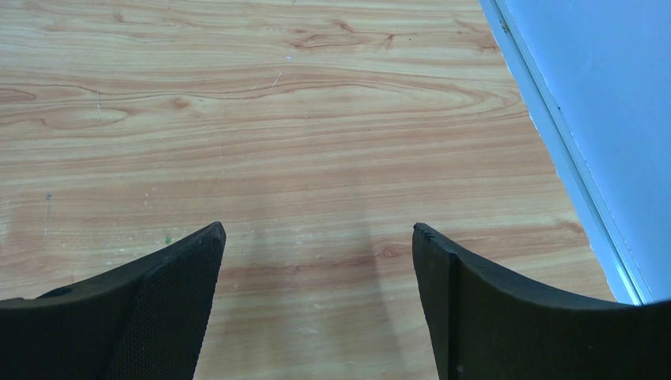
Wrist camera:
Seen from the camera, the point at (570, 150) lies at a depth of 31 cm.
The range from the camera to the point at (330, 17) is 27 cm.
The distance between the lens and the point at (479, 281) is 8 cm.
